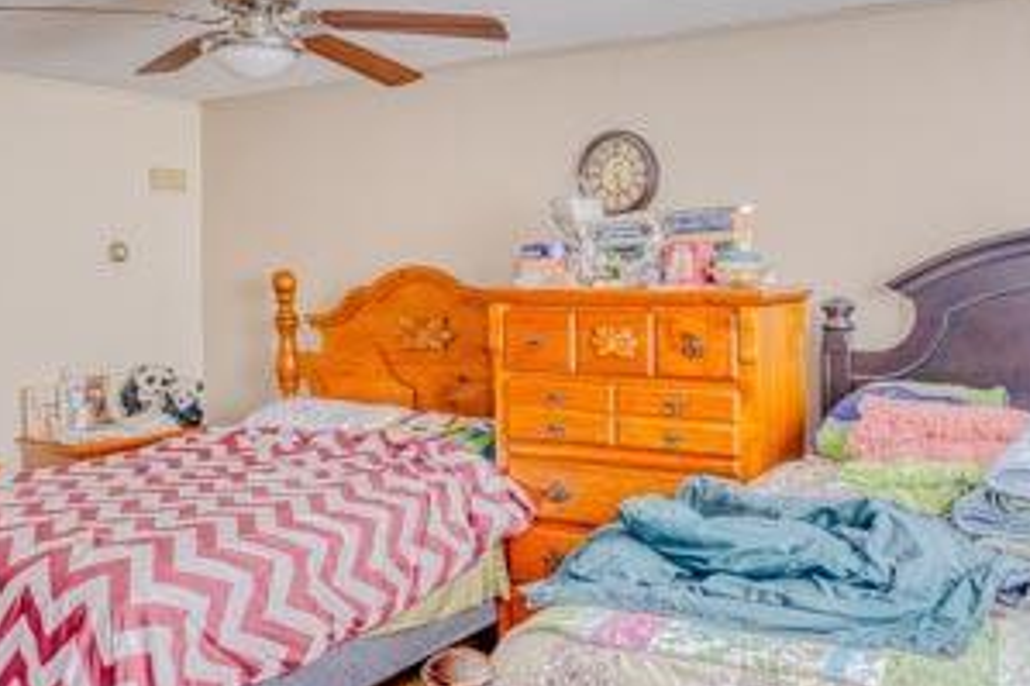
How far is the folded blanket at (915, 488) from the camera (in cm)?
249.4
